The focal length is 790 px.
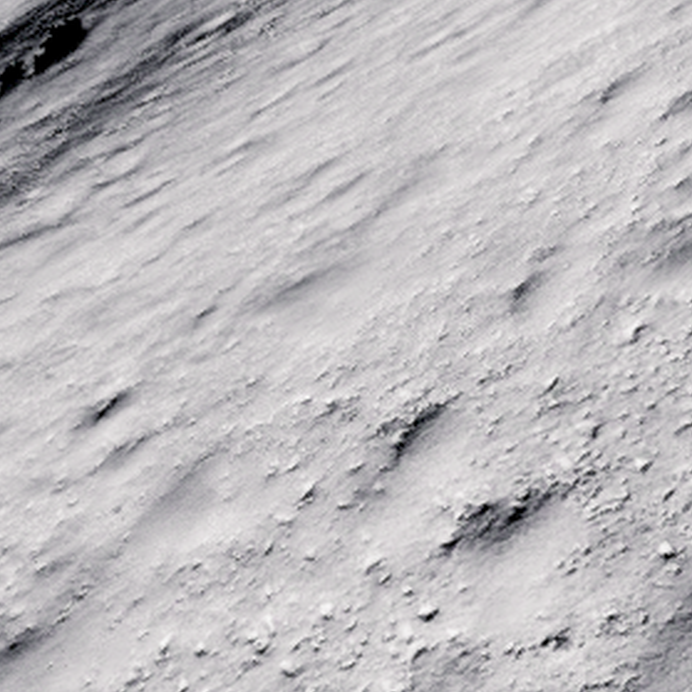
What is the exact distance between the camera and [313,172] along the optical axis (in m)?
10.6

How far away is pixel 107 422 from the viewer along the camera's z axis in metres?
8.06

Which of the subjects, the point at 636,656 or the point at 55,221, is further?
the point at 55,221

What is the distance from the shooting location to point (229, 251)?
999 cm

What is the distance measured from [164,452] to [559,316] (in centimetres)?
360

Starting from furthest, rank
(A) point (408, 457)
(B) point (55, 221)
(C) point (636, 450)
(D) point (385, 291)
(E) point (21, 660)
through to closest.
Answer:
(B) point (55, 221)
(D) point (385, 291)
(E) point (21, 660)
(A) point (408, 457)
(C) point (636, 450)

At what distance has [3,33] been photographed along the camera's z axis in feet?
116

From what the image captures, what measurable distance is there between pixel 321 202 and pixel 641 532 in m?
6.42

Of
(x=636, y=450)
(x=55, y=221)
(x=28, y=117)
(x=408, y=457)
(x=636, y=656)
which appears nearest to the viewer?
(x=636, y=656)

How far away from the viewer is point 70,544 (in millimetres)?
6722

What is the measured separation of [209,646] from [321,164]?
280 inches

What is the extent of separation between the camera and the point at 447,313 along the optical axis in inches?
249

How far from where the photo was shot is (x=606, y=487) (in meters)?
4.32

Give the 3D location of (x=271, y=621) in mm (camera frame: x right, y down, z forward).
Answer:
(-468, 1607, 4856)

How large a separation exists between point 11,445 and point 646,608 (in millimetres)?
7249

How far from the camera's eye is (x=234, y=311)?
8540 mm

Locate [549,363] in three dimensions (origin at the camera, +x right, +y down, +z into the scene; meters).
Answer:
(1.26, 0.08, 5.22)

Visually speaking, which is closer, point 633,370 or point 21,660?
point 633,370

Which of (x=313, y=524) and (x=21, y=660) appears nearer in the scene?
(x=313, y=524)

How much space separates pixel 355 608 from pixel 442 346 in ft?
7.04

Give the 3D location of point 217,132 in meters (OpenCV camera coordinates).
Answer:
(-2.59, -4.26, 15.20)

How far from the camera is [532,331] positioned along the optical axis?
557 centimetres

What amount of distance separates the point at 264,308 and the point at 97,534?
2.80 m
